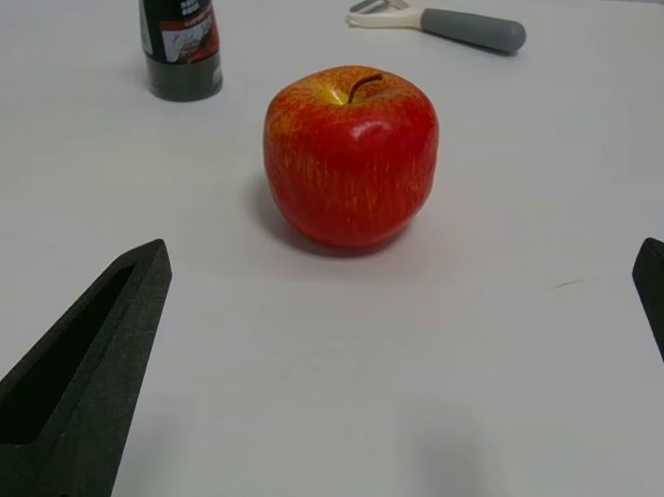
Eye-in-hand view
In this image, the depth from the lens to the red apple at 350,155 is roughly 243 mm.
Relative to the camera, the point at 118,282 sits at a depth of 105 mm.
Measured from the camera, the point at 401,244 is 291 mm away.
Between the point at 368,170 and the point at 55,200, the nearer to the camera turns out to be the point at 368,170.
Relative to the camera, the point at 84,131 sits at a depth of 367 mm.
